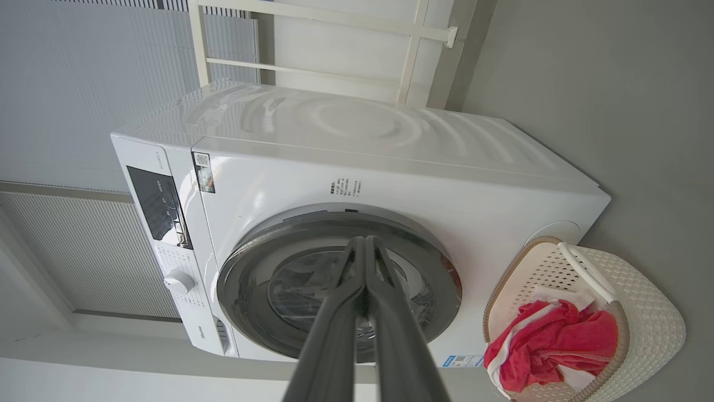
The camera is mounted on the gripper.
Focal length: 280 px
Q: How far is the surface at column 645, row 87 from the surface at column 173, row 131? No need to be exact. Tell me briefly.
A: About 791 mm apart.
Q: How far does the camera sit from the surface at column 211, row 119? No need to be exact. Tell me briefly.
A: Approximately 500 mm.
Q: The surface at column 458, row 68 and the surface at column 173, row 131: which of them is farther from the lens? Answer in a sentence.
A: It would be the surface at column 458, row 68.
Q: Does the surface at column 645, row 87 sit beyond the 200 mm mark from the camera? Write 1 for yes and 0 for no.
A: 1
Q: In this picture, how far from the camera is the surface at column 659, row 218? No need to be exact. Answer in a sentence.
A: The depth is 404 mm.
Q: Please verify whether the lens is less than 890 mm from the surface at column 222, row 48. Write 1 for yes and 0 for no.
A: 0
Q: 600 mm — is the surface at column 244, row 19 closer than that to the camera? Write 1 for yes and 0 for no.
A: 0
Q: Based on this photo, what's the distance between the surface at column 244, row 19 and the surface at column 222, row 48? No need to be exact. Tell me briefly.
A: approx 169 mm
